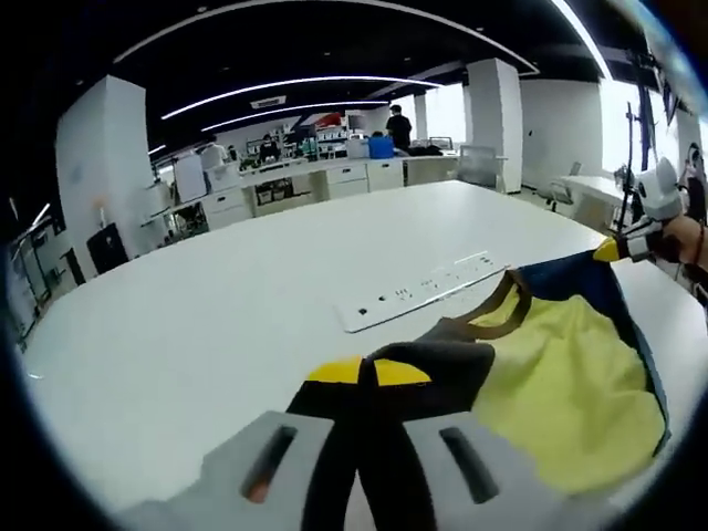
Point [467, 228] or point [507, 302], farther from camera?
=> point [467, 228]
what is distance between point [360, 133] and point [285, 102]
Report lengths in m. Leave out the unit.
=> 2.42
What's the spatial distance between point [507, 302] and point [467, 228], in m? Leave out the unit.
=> 0.27
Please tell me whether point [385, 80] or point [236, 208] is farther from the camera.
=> point [385, 80]
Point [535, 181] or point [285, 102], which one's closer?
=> point [535, 181]
